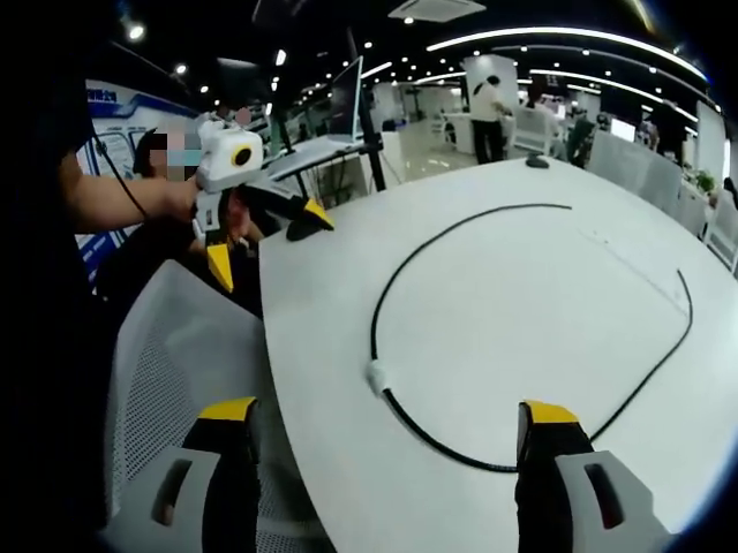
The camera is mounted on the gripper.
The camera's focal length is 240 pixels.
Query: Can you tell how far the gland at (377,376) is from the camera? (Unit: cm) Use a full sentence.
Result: The range from the camera to the gland at (377,376) is 23.1 centimeters.
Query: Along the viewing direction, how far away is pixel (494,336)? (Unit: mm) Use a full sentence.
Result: The range from the camera to pixel (494,336) is 244 millimeters.
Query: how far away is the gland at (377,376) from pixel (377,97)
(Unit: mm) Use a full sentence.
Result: Going straight from pixel (377,97) to the gland at (377,376) covers 6159 millimeters.
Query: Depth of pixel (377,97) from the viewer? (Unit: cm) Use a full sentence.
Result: Pixel (377,97) has a depth from the camera of 443.7 centimeters.
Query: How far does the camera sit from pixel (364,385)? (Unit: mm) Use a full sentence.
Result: The depth of pixel (364,385) is 232 millimeters.
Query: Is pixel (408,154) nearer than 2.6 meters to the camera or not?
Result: No.
